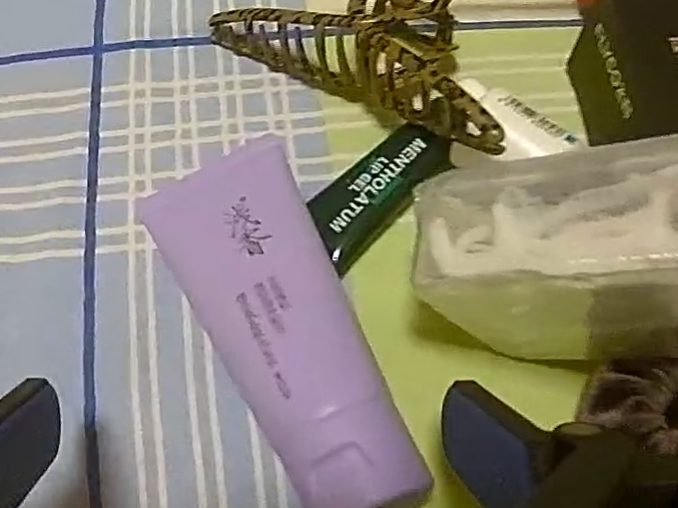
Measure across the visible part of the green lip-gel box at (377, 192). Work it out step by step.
Actual span ≈ 1.9 cm
Endpoints: (351, 166), (400, 215)
Span in the image = sqrt((400 - 351)^2 + (215 - 166)^2) = 69 px
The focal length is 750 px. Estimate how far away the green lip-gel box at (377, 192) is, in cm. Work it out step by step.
Distance from the camera = focal length * actual span / span in the image = 750 * 1.9 / 69 = 20.7 cm
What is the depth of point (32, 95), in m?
0.236
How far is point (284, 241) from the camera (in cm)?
19.4
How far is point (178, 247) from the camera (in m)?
0.205
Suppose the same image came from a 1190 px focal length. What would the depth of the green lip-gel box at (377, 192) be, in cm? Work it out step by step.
Distance from the camera = focal length * actual span / span in the image = 1190 * 1.9 / 69 = 32.8 cm
